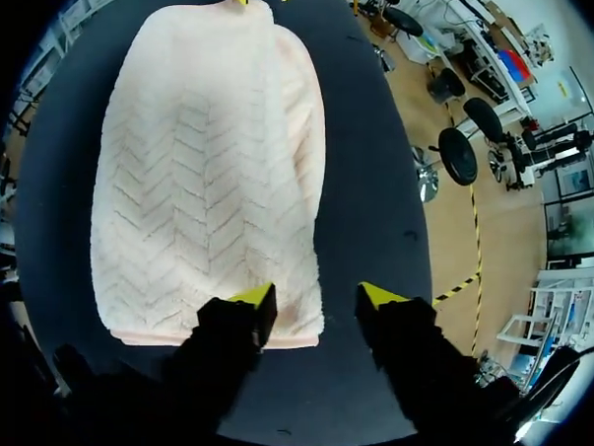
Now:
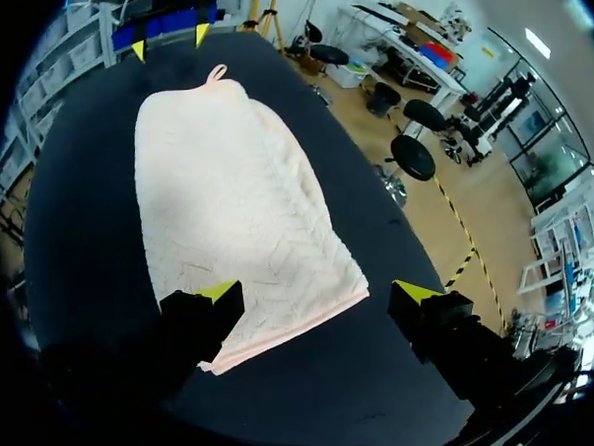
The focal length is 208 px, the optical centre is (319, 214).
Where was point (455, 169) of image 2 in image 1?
[493, 185]
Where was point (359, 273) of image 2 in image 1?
[315, 312]
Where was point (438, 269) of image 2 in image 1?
[435, 279]
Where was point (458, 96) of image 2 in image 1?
[522, 116]
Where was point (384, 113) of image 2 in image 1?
[443, 100]
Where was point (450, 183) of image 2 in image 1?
[483, 197]
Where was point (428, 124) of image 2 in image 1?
[483, 129]
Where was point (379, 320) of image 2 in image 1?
[335, 351]
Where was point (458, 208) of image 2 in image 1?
[481, 226]
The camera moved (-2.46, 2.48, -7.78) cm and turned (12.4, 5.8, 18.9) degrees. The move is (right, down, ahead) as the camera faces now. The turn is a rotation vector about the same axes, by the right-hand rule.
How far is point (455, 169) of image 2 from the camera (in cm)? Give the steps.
Match in image 1: (493, 185)
Lens distortion: too large to triangulate
Depth ~ 170.5 cm
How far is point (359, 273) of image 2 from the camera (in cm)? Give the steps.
Match in image 1: (315, 312)
Lens distortion: too large to triangulate
Depth ~ 17.1 cm
